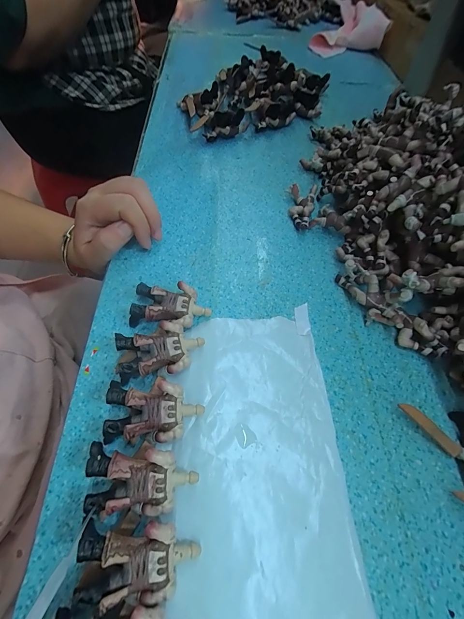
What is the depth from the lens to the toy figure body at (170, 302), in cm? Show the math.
Edges: (129, 309), (211, 311)
Physical size across the line of sight ≈ 6.5 cm
Size in pixels = √((211 - 129)² + (311 - 309)²) = 82 px
Focal length ≈ 290 px
Distance = focal length · physical size / size in pixels = 290 · 6.5 / 82 = 23.0 cm
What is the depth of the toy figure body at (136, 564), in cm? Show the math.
Edges: (78, 550), (201, 550)
Physical size across the line of sight ≈ 6.2 cm
Size in pixels = 201 - 78 = 123 px
Distance = focal length · physical size / size in pixels = 290 · 6.2 / 123 = 14.6 cm
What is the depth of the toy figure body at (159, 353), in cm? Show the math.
Edges: (116, 363), (204, 343)
Physical size across the line of sight ≈ 6.5 cm
Size in pixels = √((204 - 116)² + (363 - 343)²) = 90 px
Distance = focal length · physical size / size in pixels = 290 · 6.5 / 90 = 20.9 cm
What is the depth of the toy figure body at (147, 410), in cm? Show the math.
Edges: (104, 443), (204, 407)
Physical size across the line of sight ≈ 6.8 cm
Size in pixels = √((204 - 104)² + (443 - 407)²) = 106 px
Distance = focal length · physical size / size in pixels = 290 · 6.8 / 106 = 18.6 cm
